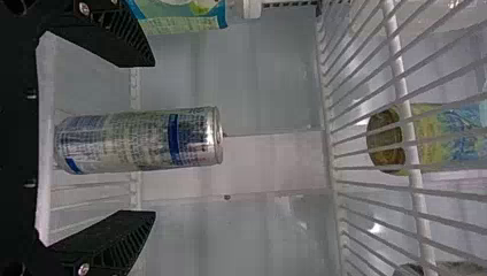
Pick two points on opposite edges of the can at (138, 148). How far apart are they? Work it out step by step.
Actual size ≈ 5.1 cm
Edge pixels: (136, 111), (140, 171)
Size in pixels = √((140 - 136)² + (171 - 111)²) = 60 px
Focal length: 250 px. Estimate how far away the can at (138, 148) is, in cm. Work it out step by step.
Distance = focal length · actual size / size in pixels = 250 · 5.1 / 60 = 21.2 cm
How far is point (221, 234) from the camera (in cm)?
35.7
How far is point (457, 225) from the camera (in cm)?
14.6
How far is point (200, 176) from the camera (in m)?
0.358
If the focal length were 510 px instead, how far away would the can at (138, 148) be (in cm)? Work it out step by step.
Distance = focal length · actual size / size in pixels = 510 · 5.1 / 60 = 43.4 cm
